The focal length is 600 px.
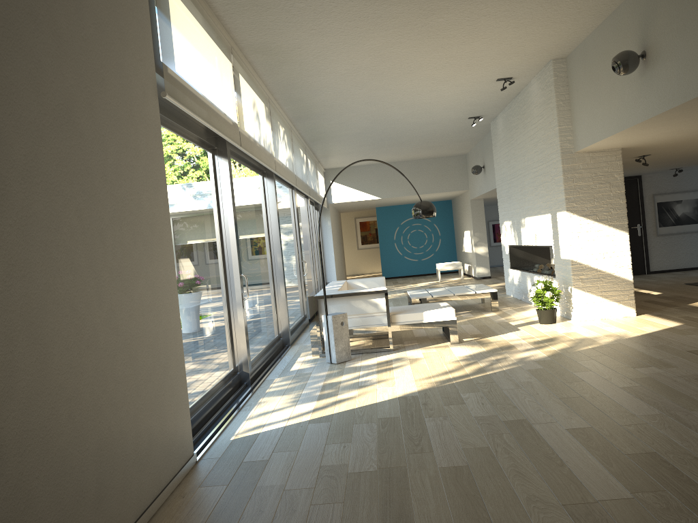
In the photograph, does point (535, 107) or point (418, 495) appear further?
point (535, 107)

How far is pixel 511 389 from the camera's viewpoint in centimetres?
432

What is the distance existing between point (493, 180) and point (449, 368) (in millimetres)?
7216

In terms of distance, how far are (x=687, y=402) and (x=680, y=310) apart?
3.97 m

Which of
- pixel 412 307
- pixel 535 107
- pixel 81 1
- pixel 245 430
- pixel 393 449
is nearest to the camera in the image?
pixel 81 1

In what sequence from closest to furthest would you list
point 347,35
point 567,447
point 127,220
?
point 127,220, point 567,447, point 347,35

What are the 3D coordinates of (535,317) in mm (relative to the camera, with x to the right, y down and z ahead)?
(2374, 806, 7696)

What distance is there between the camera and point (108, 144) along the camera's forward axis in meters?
2.67

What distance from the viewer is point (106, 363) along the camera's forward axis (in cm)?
245

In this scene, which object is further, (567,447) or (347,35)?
(347,35)

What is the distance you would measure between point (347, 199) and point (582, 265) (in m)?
8.41

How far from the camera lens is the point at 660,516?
229 centimetres

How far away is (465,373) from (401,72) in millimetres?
3655

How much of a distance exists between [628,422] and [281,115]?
6.12 meters

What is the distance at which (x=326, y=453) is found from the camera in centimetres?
335

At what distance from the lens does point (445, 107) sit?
907cm

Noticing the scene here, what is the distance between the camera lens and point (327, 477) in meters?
3.01

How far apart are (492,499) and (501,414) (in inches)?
48.3

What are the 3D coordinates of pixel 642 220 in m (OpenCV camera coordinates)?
(5.75, -0.66, 11.84)

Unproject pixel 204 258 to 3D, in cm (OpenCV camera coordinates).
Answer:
(-114, 4, 477)

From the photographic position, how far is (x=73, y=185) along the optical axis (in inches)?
91.2

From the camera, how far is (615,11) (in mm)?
5516

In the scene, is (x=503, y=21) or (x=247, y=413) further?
(x=503, y=21)
